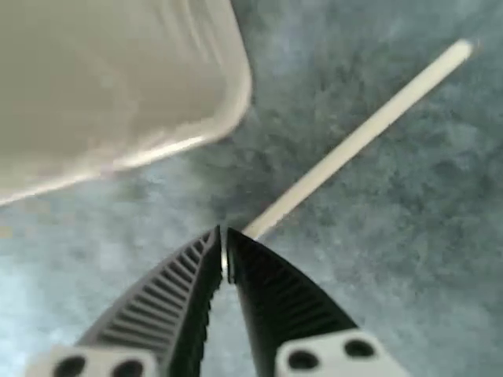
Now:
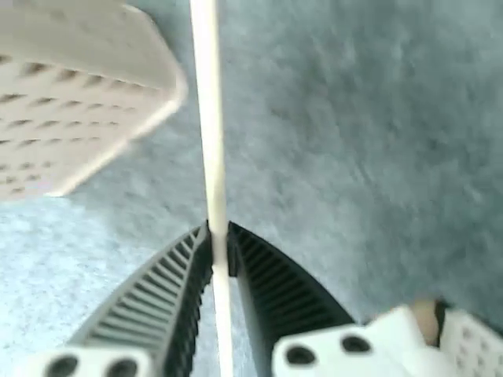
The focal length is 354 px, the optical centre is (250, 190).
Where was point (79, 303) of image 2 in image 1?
out of view
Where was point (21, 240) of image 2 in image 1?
out of view
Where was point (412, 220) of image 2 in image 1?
out of view
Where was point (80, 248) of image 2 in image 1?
out of view
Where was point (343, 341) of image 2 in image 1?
on the gripper
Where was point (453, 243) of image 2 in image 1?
out of view
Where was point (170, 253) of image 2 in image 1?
on the gripper
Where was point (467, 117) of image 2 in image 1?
out of view
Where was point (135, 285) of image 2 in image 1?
on the gripper
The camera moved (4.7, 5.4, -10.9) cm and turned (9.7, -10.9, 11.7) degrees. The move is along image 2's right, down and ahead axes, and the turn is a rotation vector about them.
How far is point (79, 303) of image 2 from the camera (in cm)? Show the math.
In image 1: out of view, so can't triangulate
Depth by eye ≈ 27.0 cm
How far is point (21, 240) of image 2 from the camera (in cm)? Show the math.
In image 1: out of view, so can't triangulate
Depth by eye ≈ 27.9 cm
